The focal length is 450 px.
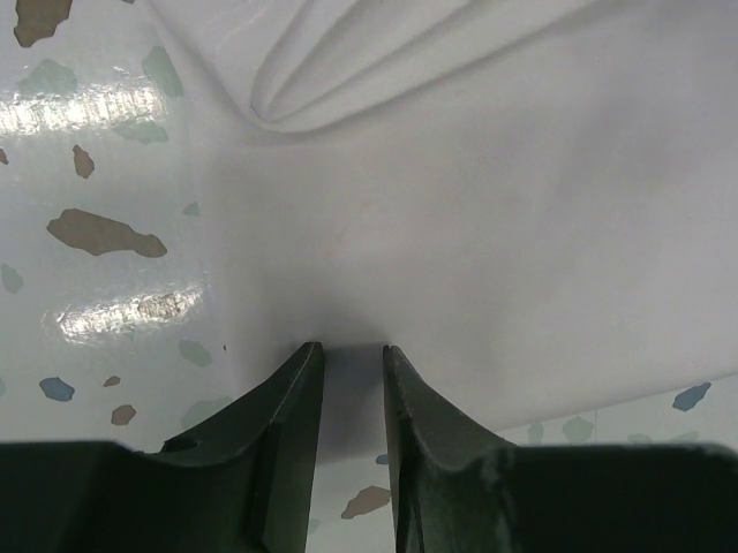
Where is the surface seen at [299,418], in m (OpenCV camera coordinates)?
(-0.017, 0.031, 0.101)

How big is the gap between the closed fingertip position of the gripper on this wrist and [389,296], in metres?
0.023

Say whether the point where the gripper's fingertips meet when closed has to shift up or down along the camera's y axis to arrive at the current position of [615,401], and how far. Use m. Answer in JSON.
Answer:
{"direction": "down", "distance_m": 0.027}

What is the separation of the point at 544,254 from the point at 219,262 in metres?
0.111

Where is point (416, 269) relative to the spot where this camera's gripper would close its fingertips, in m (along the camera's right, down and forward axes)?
(0.022, -0.028, 0.005)

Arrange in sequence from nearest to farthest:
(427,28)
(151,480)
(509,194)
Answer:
(151,480), (427,28), (509,194)

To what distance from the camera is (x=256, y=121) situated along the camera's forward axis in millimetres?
130

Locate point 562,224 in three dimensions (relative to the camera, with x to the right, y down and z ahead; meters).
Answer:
(0.066, -0.020, 0.159)

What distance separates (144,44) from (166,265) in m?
0.062

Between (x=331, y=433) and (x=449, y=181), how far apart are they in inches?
3.88

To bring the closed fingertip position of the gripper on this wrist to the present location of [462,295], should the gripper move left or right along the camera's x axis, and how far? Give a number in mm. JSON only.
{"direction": "right", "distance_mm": 39}

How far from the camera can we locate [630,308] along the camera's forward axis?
17.4 cm

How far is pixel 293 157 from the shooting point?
13.6 centimetres

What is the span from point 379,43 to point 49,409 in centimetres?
15.2

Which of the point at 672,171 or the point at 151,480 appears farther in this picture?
the point at 672,171

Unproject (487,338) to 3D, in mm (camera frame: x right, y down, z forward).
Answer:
(41, 21, 165)

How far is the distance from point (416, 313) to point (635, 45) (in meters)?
0.115

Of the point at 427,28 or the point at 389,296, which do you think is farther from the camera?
the point at 389,296

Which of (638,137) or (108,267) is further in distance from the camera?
(638,137)

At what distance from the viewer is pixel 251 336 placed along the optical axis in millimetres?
148

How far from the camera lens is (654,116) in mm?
156

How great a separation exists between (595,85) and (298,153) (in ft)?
0.330

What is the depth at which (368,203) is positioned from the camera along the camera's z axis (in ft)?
0.473

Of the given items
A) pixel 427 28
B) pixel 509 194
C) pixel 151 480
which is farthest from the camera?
pixel 509 194

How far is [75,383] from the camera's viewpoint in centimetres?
13.9

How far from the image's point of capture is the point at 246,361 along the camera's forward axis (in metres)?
0.150

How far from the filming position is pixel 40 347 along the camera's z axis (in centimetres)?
13.5
